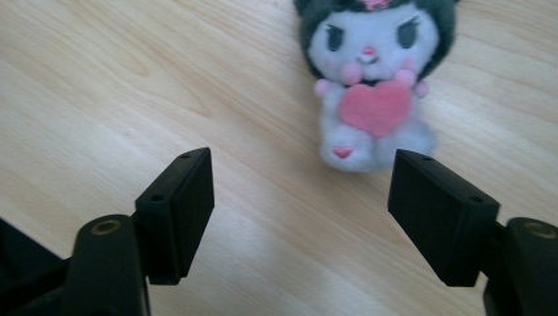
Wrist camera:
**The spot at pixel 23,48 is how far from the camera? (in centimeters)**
18.9 cm

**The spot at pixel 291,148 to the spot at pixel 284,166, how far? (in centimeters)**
1.2 cm

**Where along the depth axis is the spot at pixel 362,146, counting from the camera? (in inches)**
5.0 in

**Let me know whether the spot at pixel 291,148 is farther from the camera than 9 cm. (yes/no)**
Yes

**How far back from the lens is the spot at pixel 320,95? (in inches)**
5.7 in

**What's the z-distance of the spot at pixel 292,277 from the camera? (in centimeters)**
17.9 cm

